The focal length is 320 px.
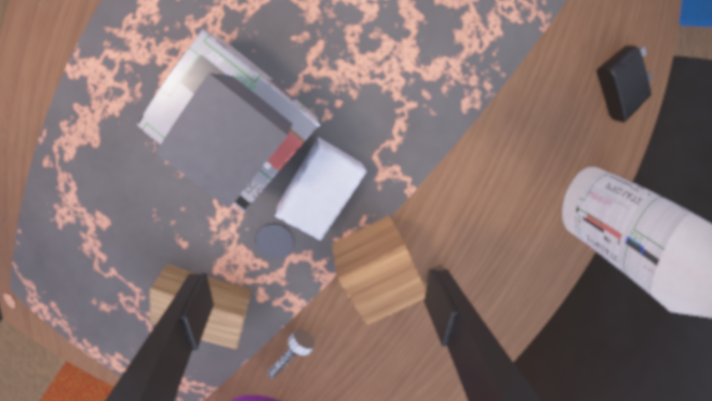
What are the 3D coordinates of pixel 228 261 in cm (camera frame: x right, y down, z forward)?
(-8.1, 3.9, 19.4)

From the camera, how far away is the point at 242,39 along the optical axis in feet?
0.492

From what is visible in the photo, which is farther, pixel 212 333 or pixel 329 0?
pixel 212 333

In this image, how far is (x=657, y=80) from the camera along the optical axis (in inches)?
7.63

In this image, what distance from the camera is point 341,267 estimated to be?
0.558 feet

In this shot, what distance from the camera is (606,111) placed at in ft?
0.644

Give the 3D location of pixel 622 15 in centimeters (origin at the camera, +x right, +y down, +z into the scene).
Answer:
(22.2, -14.7, 17.0)

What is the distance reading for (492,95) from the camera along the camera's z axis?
18.0 cm

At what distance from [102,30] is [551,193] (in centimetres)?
31.9

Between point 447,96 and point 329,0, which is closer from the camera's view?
point 329,0

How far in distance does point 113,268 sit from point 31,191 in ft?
0.302

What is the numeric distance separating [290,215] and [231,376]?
0.572 ft

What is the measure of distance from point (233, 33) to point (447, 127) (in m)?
0.132

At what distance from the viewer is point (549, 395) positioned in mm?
408

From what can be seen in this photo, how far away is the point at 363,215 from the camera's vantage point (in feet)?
0.639

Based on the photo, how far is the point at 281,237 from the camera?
7.51 inches
